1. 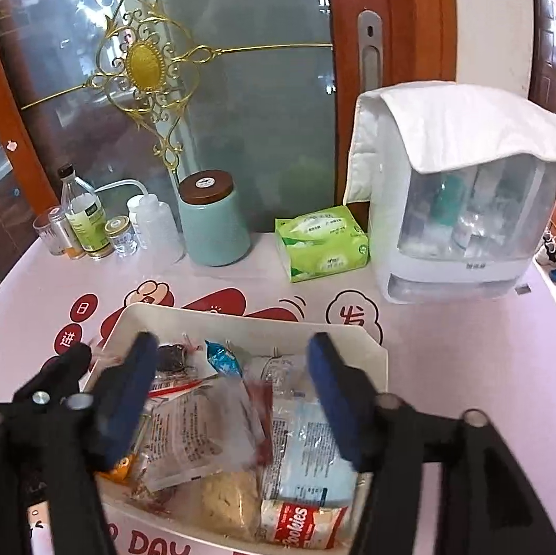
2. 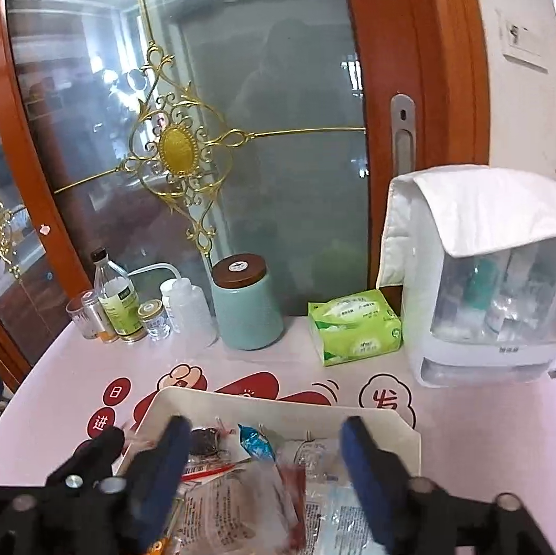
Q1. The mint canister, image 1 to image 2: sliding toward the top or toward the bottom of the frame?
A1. Toward the bottom.

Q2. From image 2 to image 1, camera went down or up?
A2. Down.

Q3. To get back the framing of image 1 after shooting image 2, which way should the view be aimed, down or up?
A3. Down.

